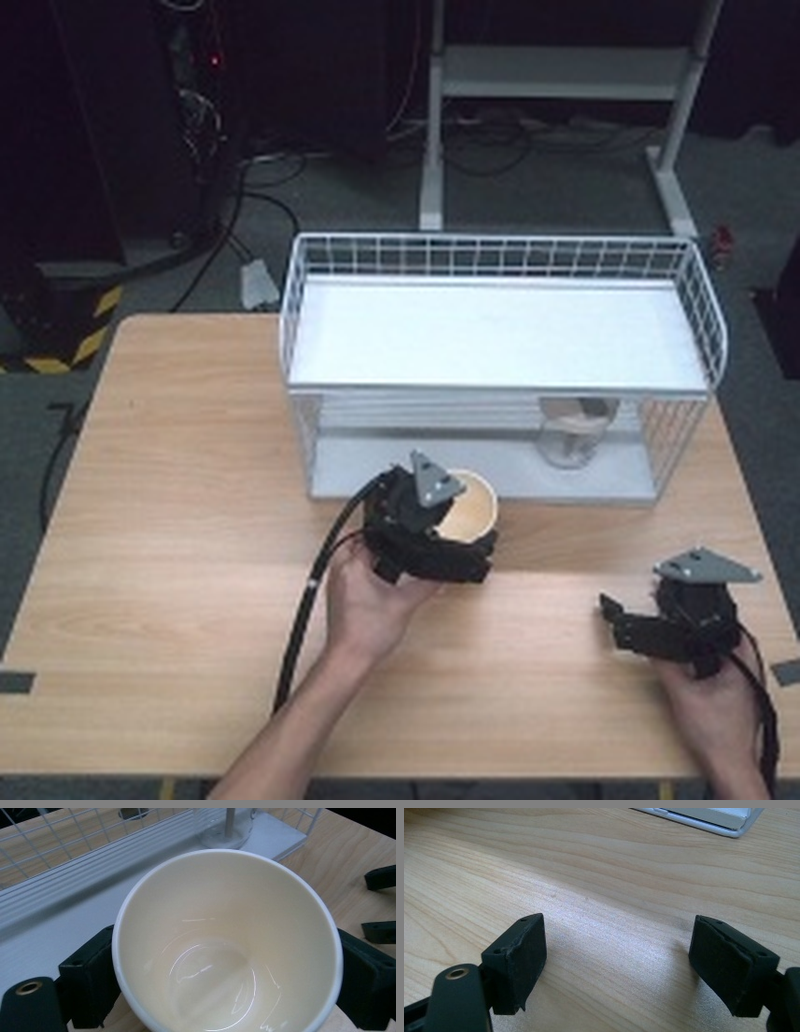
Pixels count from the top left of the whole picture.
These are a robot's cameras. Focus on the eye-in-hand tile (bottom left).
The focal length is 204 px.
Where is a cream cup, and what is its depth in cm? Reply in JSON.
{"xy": [227, 943], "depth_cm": 13.7}
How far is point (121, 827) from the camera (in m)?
0.30
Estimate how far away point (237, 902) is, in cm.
11.2
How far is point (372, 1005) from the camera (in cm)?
6.4
